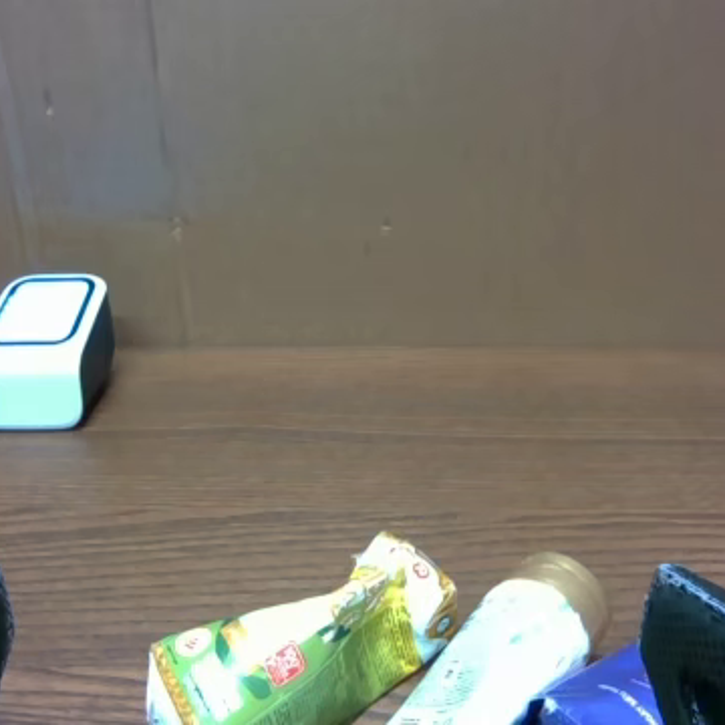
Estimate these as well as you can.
### how far is the green packet off the gripper line vertically in the hand cam
1. down by 14 cm
2. up by 14 cm
1. down by 14 cm

### Suppose you drive the end effector forward by 20 cm. Would you still come up short of the green packet?
1. No
2. Yes
1. No

### sideways offset the green packet vs gripper
No need to be exact.
left by 1 cm

